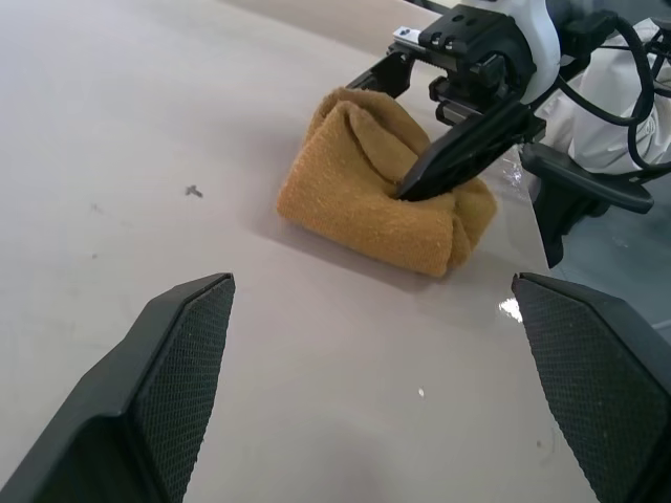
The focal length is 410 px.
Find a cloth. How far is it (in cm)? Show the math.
Pixel: (364, 141)
Edges: (304, 143), (487, 224)
Size in pixels = sqrt((487 - 304)^2 + (224 - 143)^2) = 200 px
Real size ≈ 9.4 cm
Depth = focal length * real size / size in pixels = 410 * 9.4 / 200 = 19.3 cm
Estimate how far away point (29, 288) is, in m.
0.127
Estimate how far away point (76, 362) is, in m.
0.115
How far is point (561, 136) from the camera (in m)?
0.805
